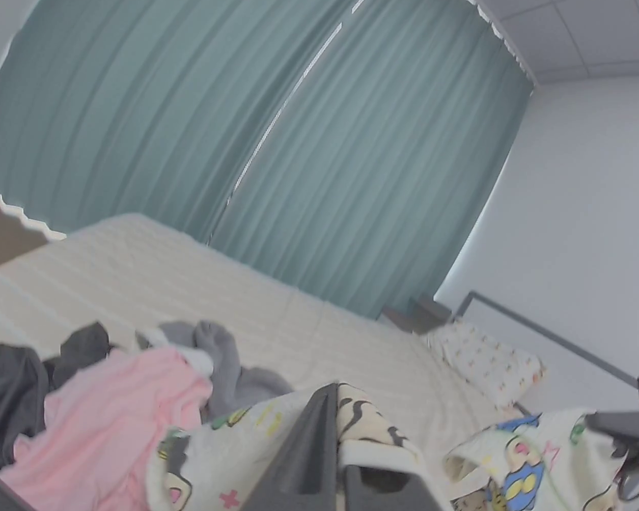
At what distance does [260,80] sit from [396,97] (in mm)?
815

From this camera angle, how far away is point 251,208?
4.537 ft

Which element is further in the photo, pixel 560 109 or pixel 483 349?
pixel 560 109

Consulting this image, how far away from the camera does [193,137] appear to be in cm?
119.3

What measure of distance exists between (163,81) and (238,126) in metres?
0.46

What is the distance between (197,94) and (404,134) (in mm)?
1207

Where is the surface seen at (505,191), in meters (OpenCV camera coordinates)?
(1.449, -0.506, 1.746)

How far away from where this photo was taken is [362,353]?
2.969 feet

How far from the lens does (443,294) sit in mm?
1897

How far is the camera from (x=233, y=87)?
1.17 meters

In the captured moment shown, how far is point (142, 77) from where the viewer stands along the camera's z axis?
1.02 meters

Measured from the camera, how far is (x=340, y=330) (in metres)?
1.03

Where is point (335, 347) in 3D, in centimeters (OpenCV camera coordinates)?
(5.2, 30.4, 84.6)

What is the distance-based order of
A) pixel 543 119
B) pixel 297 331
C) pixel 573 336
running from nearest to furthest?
pixel 297 331 < pixel 573 336 < pixel 543 119

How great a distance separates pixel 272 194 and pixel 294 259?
1.283ft

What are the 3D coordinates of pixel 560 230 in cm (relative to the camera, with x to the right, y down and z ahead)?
(149.6, -15.5, 125.4)

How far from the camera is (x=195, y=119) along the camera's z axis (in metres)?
1.17

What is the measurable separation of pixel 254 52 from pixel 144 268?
1194mm

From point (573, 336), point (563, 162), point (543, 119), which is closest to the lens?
point (573, 336)

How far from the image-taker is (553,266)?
4.041ft

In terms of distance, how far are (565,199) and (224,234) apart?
2124 mm

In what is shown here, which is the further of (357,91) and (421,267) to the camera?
(421,267)

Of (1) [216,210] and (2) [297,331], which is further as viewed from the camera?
(1) [216,210]
